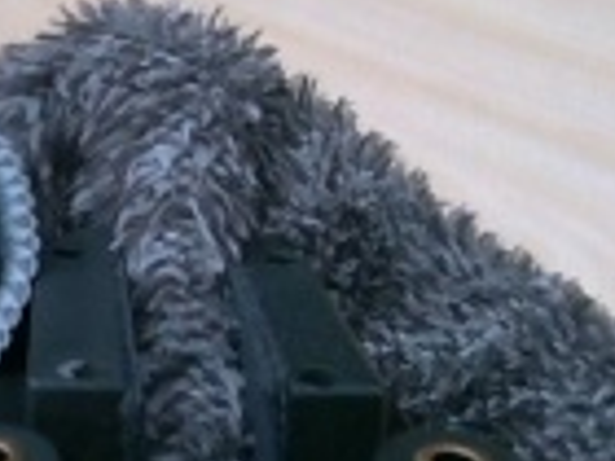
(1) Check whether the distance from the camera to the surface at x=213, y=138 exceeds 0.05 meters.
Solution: yes
